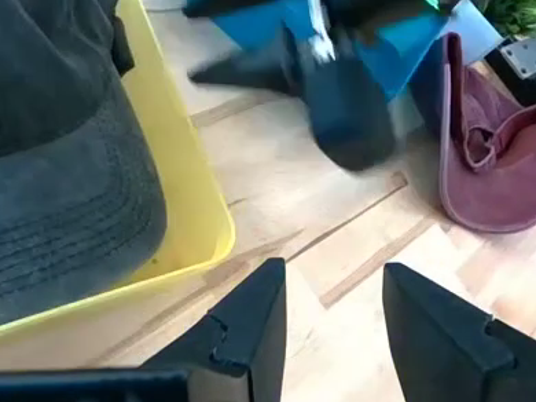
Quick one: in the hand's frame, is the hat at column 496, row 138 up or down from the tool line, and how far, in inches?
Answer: down 1.5
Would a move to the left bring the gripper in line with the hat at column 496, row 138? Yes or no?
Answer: no
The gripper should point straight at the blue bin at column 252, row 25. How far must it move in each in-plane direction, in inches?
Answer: left 2.0, up 2.7
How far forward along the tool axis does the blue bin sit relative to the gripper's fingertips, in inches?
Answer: 11.5
